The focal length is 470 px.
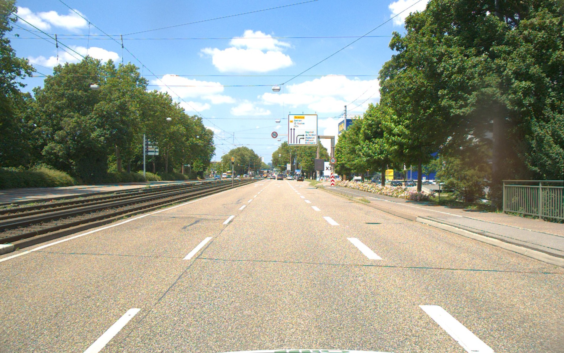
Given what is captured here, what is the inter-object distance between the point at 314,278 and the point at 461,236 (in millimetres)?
6199

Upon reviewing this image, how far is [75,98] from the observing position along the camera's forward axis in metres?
55.1

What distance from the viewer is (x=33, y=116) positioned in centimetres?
5343

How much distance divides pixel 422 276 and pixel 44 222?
12641 millimetres

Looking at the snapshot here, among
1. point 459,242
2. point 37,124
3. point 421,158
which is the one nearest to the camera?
point 459,242

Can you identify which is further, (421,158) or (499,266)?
(421,158)

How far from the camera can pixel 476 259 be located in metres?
8.22

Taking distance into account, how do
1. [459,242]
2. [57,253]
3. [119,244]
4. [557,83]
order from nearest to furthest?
[57,253] → [119,244] → [459,242] → [557,83]

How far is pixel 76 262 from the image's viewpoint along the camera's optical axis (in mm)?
7565

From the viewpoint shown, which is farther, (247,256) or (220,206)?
(220,206)

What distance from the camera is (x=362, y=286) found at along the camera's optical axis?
6274 millimetres

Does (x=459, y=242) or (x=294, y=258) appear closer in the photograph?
(x=294, y=258)

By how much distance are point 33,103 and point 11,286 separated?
2019 inches

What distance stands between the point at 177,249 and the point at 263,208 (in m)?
11.0

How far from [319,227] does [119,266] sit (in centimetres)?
674

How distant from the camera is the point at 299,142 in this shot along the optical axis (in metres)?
55.9

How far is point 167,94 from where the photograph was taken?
232 feet

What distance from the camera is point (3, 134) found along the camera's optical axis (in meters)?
41.9

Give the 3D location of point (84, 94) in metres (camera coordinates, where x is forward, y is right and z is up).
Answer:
(54.60, -23.28, 8.64)

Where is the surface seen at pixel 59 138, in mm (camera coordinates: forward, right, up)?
(51334, -24595, 3658)

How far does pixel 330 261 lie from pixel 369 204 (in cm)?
1664

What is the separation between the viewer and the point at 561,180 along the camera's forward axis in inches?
594

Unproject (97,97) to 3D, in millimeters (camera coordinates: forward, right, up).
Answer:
(58114, -23114, 8886)
